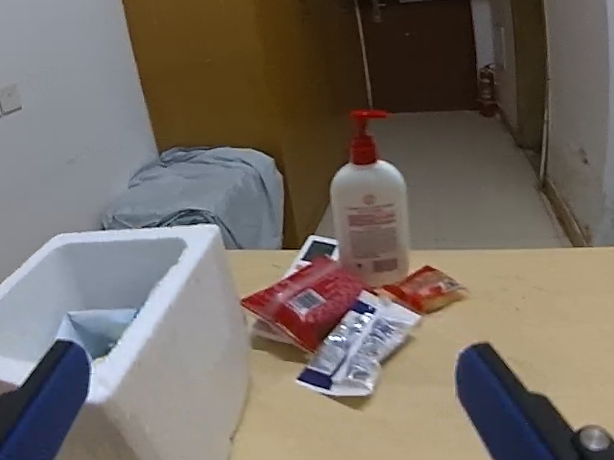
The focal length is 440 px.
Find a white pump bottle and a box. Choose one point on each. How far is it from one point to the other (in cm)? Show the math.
White pump bottle: pixel (369, 217), depth ≈ 45.3 cm
Box: pixel (127, 376), depth ≈ 20.6 cm
Offset across the image ≈ 19.2 cm
Depth offset = 45.3 - 20.6 = 24.7 cm
Total distance = sqrt(offset across the image^2 + depth offset^2) = sqrt(19.2^2 + 24.7^2) = 31.3 cm
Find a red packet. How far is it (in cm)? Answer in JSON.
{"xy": [308, 301], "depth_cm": 41.6}
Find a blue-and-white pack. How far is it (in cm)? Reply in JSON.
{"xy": [360, 343], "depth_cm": 38.7}
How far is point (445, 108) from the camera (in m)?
3.812
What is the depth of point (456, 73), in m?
3.628
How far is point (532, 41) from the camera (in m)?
2.292
